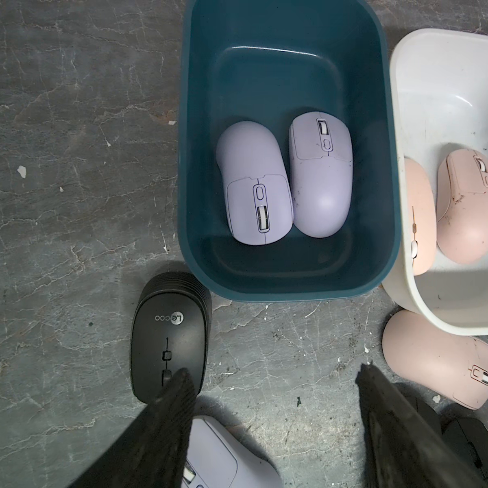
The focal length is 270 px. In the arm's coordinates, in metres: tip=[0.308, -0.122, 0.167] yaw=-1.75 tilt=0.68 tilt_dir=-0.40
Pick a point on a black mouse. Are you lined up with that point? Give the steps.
Black mouse: pixel (171, 326)
Going straight down, the gripper lands at: (247, 328)
Error right in the picture: about -0.061 m
Error up in the picture: about 0.006 m
Picture right, in the arm's axes = (cos(yaw), sin(yaw)) = (cos(-1.75), sin(-1.75)) = (-0.178, -0.984)
Picture up, in the arm's axes = (-sin(yaw), cos(yaw)) = (0.984, -0.178)
Move = error right * picture right + error up * picture up = -0.061 * (-0.178, -0.984) + 0.006 * (0.984, -0.178) = (0.017, 0.059) m
Goal = tip + move = (0.308, -0.122) + (0.017, 0.059) = (0.325, -0.063) m
Distance to move = sqrt(0.017^2 + 0.059^2) = 0.061 m
Lined up (within 0.02 m)? 0.061 >= 0.02, so no
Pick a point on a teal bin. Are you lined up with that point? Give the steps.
Teal bin: pixel (279, 59)
Going straight down, the gripper lands at: (247, 328)
Error right in the picture: about 0.027 m
Error up in the picture: about 0.249 m
Picture right, in the arm's axes = (cos(yaw), sin(yaw)) = (cos(-1.75), sin(-1.75)) = (-0.178, -0.984)
Picture up, in the arm's axes = (-sin(yaw), cos(yaw)) = (0.984, -0.178)
Move = error right * picture right + error up * picture up = 0.027 * (-0.178, -0.984) + 0.249 * (0.984, -0.178) = (0.240, -0.071) m
Goal = tip + move = (0.308, -0.122) + (0.240, -0.071) = (0.548, -0.193) m
Distance to move = sqrt(0.240^2 + (-0.071)^2) = 0.250 m
Lined up (within 0.02 m)? 0.250 >= 0.02, so no
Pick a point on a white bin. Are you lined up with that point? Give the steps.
White bin: pixel (469, 85)
Going straight down, the gripper lands at: (247, 328)
Error right in the picture: about 0.229 m
Error up in the picture: about 0.230 m
Picture right, in the arm's axes = (cos(yaw), sin(yaw)) = (cos(-1.75), sin(-1.75)) = (-0.178, -0.984)
Picture up, in the arm's axes = (-sin(yaw), cos(yaw)) = (0.984, -0.178)
Move = error right * picture right + error up * picture up = 0.229 * (-0.178, -0.984) + 0.230 * (0.984, -0.178) = (0.186, -0.266) m
Goal = tip + move = (0.308, -0.122) + (0.186, -0.266) = (0.494, -0.388) m
Distance to move = sqrt(0.186^2 + (-0.266)^2) = 0.325 m
Lined up (within 0.02 m)? 0.325 >= 0.02, so no
